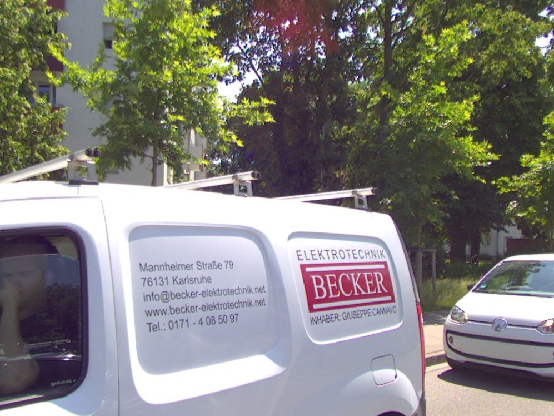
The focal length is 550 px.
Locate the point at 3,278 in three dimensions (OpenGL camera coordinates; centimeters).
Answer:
(-85, -21, -161)

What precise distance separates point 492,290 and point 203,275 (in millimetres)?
5821

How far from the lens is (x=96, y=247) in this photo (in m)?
1.89

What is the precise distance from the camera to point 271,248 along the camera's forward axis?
8.44 feet

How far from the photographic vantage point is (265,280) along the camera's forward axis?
247 cm

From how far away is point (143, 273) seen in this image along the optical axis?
6.64 feet

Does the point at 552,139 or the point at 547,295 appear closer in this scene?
the point at 547,295

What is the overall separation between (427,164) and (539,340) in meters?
7.26

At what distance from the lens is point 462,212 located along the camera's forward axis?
89.2 feet

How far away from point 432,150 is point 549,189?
881cm

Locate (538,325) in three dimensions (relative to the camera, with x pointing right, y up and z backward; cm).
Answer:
(285, -126, -638)

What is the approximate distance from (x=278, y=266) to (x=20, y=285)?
3.79 ft

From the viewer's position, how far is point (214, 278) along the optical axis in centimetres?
225

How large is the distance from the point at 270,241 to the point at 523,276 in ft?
22.7

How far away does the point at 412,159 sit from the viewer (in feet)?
45.6

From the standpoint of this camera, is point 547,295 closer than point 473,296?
Yes

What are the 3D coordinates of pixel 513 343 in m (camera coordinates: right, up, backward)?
(2.62, -1.48, -6.46)

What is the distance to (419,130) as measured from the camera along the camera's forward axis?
13674mm

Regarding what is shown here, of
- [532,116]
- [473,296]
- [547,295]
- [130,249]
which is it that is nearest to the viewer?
[130,249]

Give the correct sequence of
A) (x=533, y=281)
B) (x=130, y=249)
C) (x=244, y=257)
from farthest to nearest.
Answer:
(x=533, y=281) → (x=244, y=257) → (x=130, y=249)

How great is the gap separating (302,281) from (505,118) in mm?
25116

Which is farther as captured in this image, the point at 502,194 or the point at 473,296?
the point at 502,194

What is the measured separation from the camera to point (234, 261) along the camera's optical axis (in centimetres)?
236
